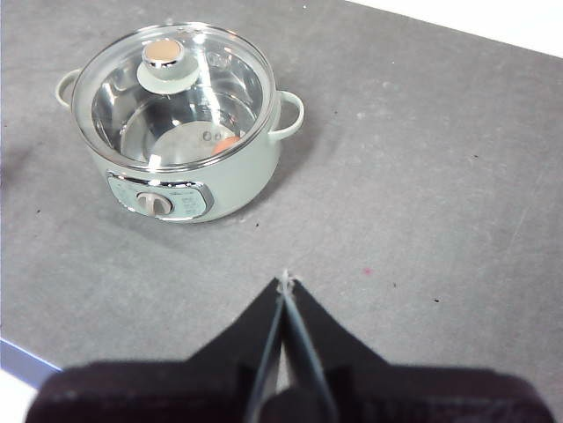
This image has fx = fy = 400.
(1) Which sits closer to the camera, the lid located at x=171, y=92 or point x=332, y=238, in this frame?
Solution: The lid located at x=171, y=92.
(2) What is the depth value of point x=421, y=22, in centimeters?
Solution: 74.7 centimeters.
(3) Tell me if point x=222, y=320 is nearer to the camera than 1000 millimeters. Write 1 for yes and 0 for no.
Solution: 1
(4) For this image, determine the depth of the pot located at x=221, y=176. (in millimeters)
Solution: 450 millimeters.
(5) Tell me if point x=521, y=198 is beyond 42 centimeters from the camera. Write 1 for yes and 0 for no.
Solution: 1
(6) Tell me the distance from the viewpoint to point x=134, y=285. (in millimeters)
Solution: 497 millimeters.
